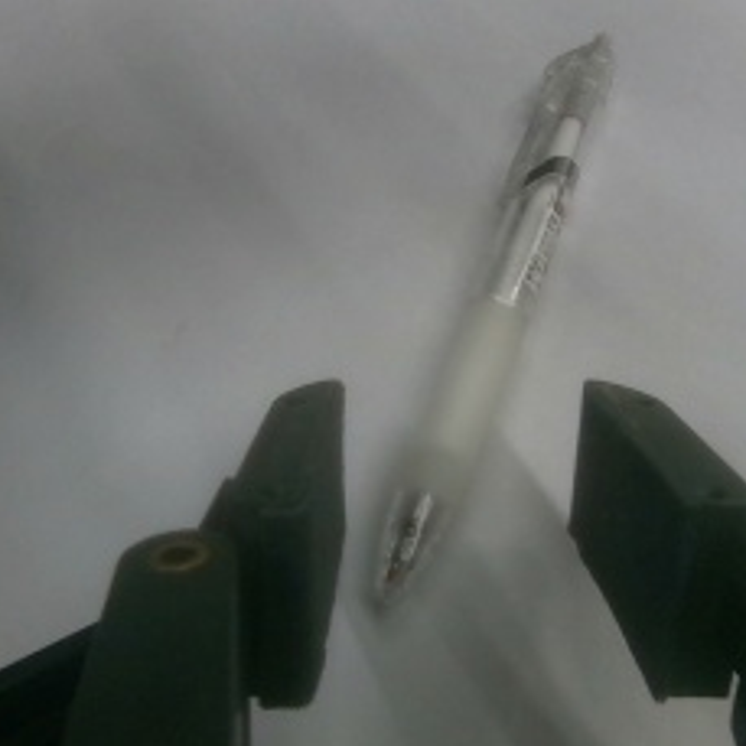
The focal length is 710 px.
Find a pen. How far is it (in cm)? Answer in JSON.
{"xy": [441, 447], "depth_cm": 11.2}
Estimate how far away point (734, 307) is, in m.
0.138
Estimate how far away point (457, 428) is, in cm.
11.5
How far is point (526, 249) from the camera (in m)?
0.134
